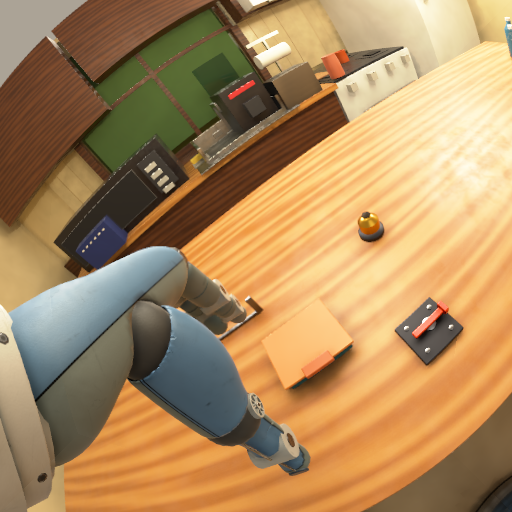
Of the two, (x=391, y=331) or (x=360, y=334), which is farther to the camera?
(x=360, y=334)

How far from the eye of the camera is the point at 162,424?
467mm

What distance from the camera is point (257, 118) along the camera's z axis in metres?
1.43

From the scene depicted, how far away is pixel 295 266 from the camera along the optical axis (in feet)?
1.88

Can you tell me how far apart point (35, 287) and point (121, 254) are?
1.17 m

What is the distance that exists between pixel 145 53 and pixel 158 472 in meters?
2.47

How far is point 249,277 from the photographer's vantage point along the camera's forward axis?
63.1 cm

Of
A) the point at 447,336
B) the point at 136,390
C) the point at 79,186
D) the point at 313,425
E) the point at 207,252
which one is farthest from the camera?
the point at 79,186

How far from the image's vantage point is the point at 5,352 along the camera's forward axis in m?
0.04

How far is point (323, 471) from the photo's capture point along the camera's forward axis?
0.27m

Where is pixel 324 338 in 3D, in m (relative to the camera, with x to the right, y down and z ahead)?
(0.109, 0.131, 0.394)

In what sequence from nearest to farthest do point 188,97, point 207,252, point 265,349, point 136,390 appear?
point 265,349, point 136,390, point 207,252, point 188,97

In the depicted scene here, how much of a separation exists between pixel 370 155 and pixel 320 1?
2510mm

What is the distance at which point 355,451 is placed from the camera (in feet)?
0.90

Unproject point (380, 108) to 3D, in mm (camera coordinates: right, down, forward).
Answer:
(491, -582, 846)

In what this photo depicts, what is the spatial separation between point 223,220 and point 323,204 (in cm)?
37.3

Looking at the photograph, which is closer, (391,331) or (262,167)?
(391,331)

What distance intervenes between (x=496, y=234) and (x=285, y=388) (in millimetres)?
459

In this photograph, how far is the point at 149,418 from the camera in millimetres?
495

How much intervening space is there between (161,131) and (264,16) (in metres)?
1.49

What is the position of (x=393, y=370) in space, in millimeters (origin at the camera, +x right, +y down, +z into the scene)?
(200, 167, 323)

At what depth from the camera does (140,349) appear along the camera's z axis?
0.319ft
